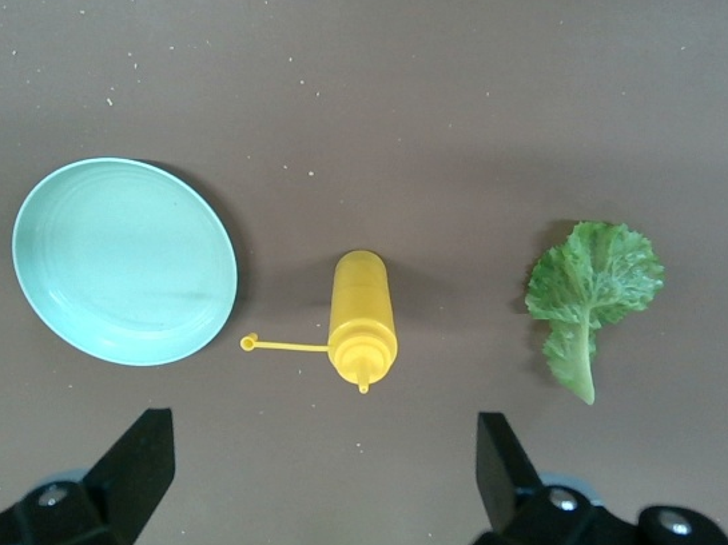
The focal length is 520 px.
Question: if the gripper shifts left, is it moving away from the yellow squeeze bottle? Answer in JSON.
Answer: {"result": true}

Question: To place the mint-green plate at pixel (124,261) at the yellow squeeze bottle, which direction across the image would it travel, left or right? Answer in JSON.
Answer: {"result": "right"}

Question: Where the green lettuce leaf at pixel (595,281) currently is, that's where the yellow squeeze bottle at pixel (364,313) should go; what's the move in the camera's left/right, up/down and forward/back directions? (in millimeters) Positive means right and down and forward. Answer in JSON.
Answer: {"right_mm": 206, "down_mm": -13, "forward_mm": 100}

